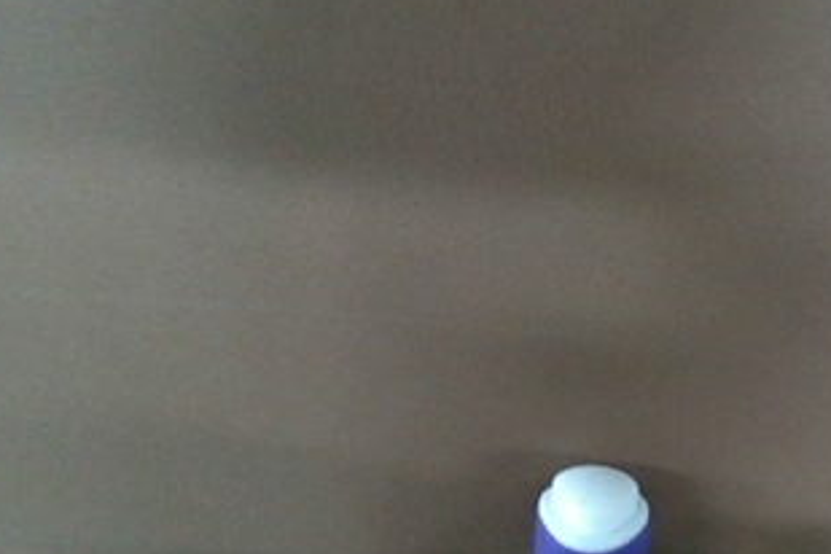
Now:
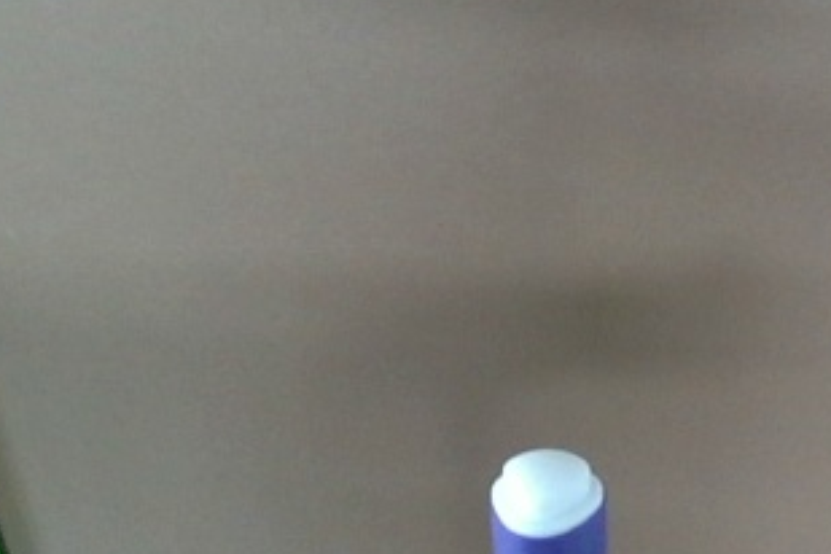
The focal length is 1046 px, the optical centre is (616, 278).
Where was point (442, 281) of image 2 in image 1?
[647, 417]
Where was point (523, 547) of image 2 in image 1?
moved
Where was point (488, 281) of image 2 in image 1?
[739, 425]
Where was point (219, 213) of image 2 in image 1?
[207, 241]
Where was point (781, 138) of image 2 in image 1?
out of view
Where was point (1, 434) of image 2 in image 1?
out of view
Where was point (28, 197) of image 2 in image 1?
out of view
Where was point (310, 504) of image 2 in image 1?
out of view
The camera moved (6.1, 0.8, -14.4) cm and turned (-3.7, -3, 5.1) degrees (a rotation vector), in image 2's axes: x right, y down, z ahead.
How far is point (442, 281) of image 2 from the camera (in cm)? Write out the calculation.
In image 1: (647, 417)
Lens distortion: small
Without the rotation = (647, 417) rotated by (3.7, 3, -5.1) degrees = (711, 343)
Parallax in x = 711 - 442 = 269 px
Pixels from centre = 711 - 616 = 95 px
Depth = (focal length * move right - pixels from centre * move ahead) / parallax = (1046 * 6.1 - 95 * (-14.4)) / 269 = (6380.6 - (-1368)) / 269 = 7748.6 / 269 = 28.8 cm
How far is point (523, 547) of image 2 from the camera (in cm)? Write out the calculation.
In image 1: it moved, so can't triangulate
Depth by eye ≈ 14.0 cm
